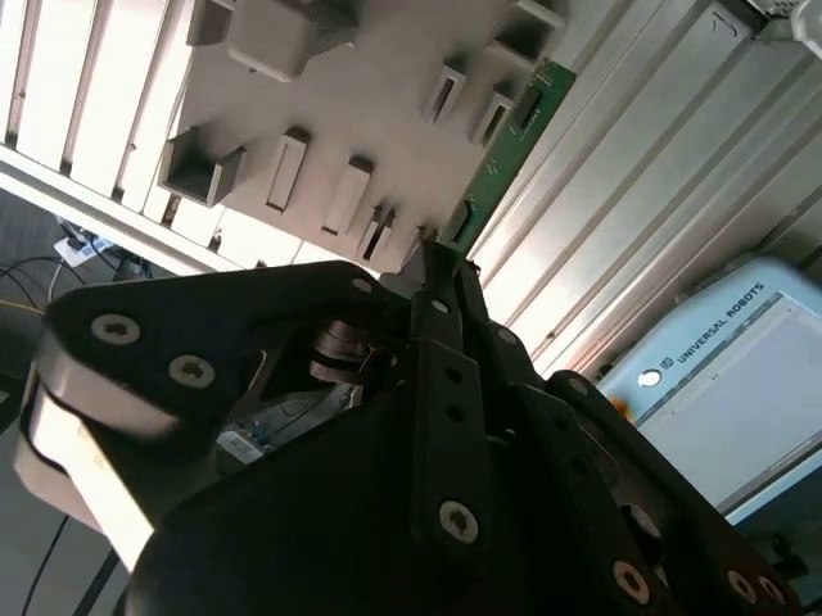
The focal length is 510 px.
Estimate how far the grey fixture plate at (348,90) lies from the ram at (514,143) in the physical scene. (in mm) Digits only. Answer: 208
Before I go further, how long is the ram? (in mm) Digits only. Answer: 63
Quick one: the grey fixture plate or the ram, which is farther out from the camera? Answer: grey fixture plate
